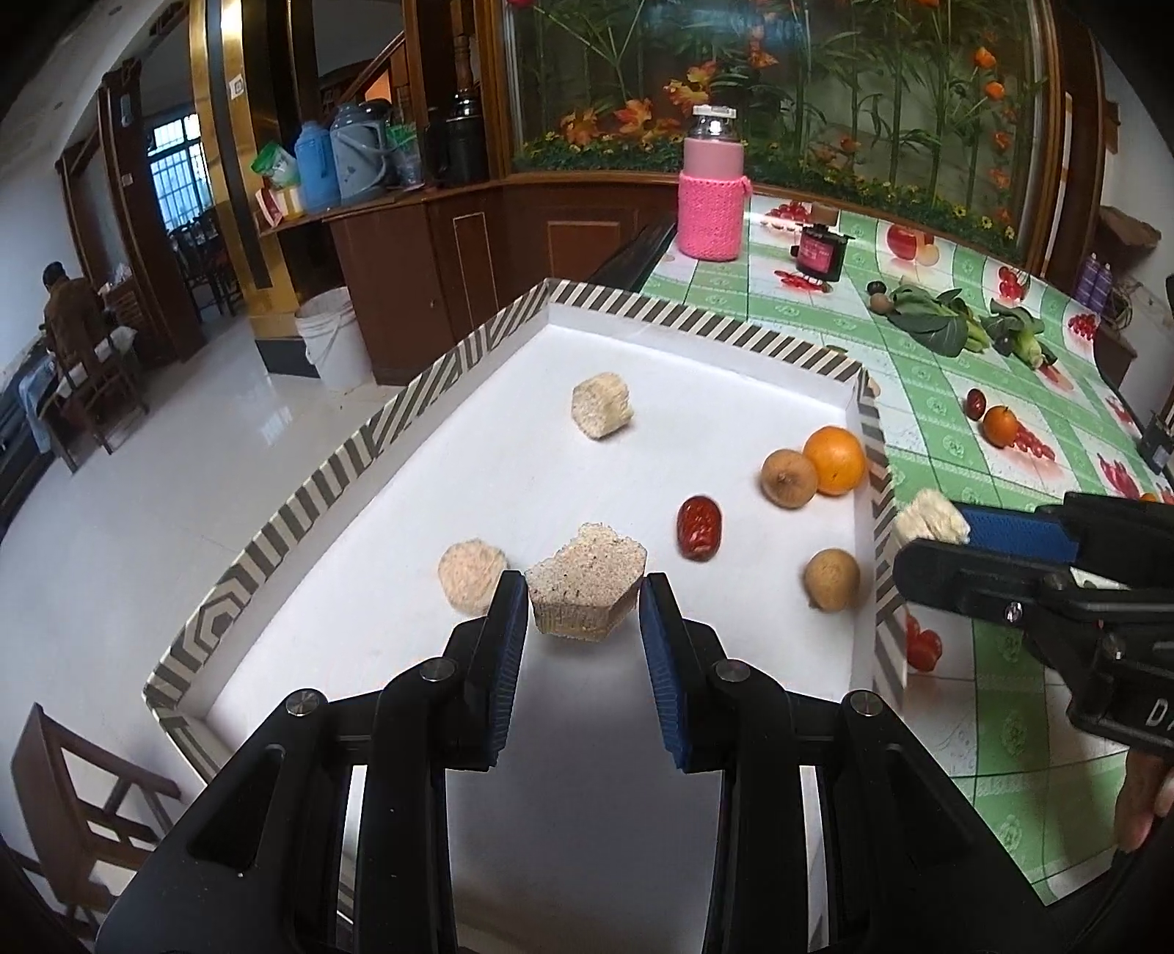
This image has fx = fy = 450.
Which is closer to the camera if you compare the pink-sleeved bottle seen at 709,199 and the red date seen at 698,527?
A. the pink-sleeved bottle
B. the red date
B
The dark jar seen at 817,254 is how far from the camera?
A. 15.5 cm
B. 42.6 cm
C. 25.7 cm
B
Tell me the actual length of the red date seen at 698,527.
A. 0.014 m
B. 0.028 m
B
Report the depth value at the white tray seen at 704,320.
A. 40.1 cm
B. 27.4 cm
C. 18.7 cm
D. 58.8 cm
B
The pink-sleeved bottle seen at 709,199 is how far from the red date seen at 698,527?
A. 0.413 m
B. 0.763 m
A
